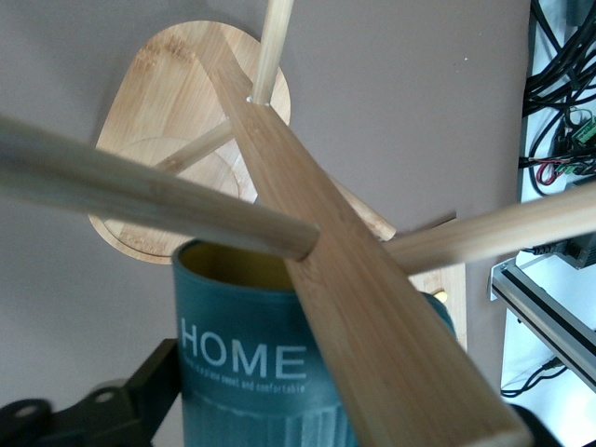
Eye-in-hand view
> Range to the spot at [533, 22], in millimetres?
Around 338 millimetres.
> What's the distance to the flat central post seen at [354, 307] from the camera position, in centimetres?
Looks like 6.7 centimetres.
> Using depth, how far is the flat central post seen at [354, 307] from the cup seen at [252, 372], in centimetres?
approx 5.5 centimetres
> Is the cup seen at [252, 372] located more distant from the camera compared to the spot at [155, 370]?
no
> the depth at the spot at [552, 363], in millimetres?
Somewhere near 792 millimetres.
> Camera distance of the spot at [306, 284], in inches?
Close to 3.1 inches.
